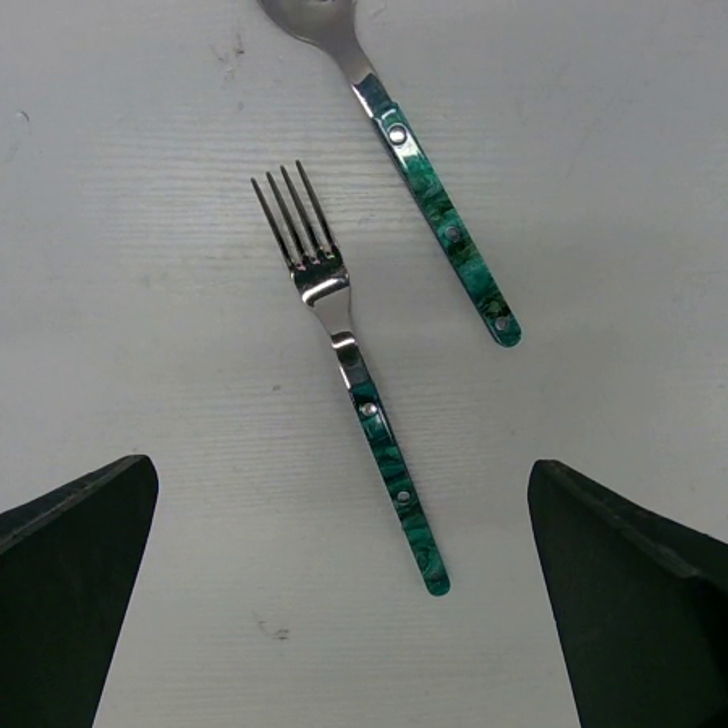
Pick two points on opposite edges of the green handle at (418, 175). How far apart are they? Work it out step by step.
Actual size ≈ 12.9 cm
Endpoints: (365, 77), (512, 345)
Size in pixels = √((512 − 365)² + (345 − 77)²) = 306 px
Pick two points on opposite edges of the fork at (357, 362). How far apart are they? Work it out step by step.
Actual size ≈ 17.9 cm
Endpoints: (303, 234), (449, 581)
Size in pixels = √((449 − 303)² + (581 − 234)²) = 376 px
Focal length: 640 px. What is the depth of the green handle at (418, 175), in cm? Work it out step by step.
Depth = focal length × actual size ÷ size in pixels = 640 × 12.9 ÷ 306 = 27.0 cm
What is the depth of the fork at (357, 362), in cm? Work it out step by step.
Depth = focal length × actual size ÷ size in pixels = 640 × 17.9 ÷ 376 = 30.5 cm
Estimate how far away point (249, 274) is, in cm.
28.1
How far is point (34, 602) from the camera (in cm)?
9.8
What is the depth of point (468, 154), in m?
0.269
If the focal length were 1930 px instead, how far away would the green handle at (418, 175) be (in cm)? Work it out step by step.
Depth = focal length × actual size ÷ size in pixels = 1930 × 12.9 ÷ 306 = 81.4 cm
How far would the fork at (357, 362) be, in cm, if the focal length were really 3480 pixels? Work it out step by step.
Depth = focal length × actual size ÷ size in pixels = 3480 × 17.9 ÷ 376 = 165.7 cm
